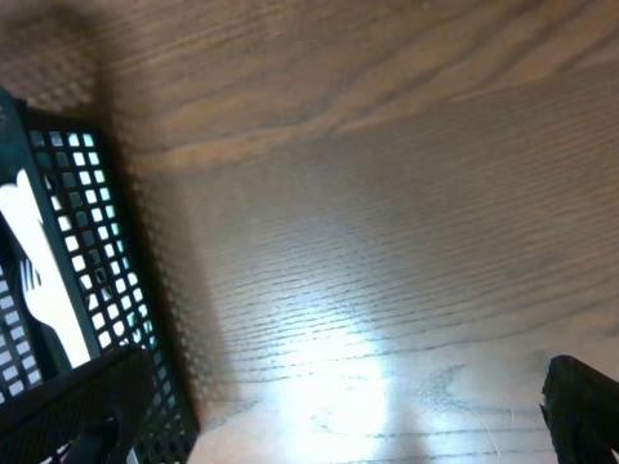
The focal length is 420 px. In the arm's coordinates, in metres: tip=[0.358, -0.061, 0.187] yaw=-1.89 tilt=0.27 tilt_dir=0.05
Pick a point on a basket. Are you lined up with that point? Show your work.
Basket: pixel (0, 353)
Going straight down, the gripper lands at: (373, 231)
Gap right in the image ≈ -0.265 m
Gap up in the image ≈ -0.091 m
Image right, in the arm's axes = (cos(yaw), sin(yaw)) = (cos(-1.89), sin(-1.89)) = (-0.314, -0.949)
Image up, in the arm's axes = (-sin(yaw), cos(yaw)) = (0.949, -0.314)
Move = gap right · image right + gap up · image up = -0.265 · (-0.314, -0.949) + (-0.091) · (0.949, -0.314) = (-0.003, 0.280) m
New position = tip + move = (0.358, -0.061) + (-0.003, 0.280) = (0.355, 0.219) m
Distance to move = √((-0.003)² + 0.280²) = 0.280 m
Lined up (within 0.02 m)? 0.280 ≥ 0.02, so no
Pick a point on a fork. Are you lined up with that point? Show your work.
Fork: pixel (52, 309)
Going straight down, the gripper lands at: (373, 231)
Gap right in the image ≈ -0.243 m
Gap up in the image ≈ -0.067 m
Image right, in the arm's axes = (cos(yaw), sin(yaw)) = (cos(-1.89), sin(-1.89)) = (-0.314, -0.949)
Image up, in the arm's axes = (-sin(yaw), cos(yaw)) = (0.949, -0.314)
Move = gap right · image right + gap up · image up = -0.243 · (-0.314, -0.949) + (-0.067) · (0.949, -0.314) = (0.013, 0.252) m
New position = tip + move = (0.358, -0.061) + (0.013, 0.252) = (0.371, 0.191) m
Distance to move = √(0.013² + 0.252²) = 0.252 m
Lined up (within 0.02 m)? 0.252 ≥ 0.02, so no
